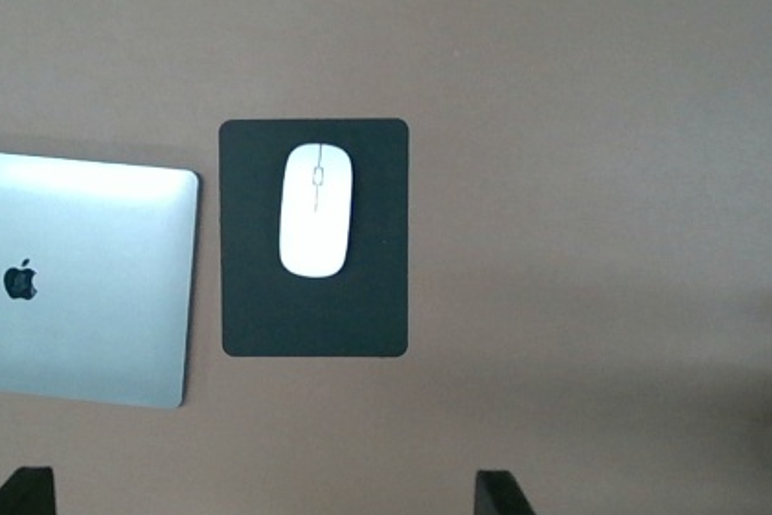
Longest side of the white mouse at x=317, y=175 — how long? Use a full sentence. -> The longest visible dimension of the white mouse at x=317, y=175 is 11.3 cm.
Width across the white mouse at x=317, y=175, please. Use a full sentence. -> The span of the white mouse at x=317, y=175 from edge to edge is 5.8 cm.
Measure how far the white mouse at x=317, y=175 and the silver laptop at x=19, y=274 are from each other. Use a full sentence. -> In the real scene, the white mouse at x=317, y=175 and the silver laptop at x=19, y=274 are separated by 27.8 cm, point to point.
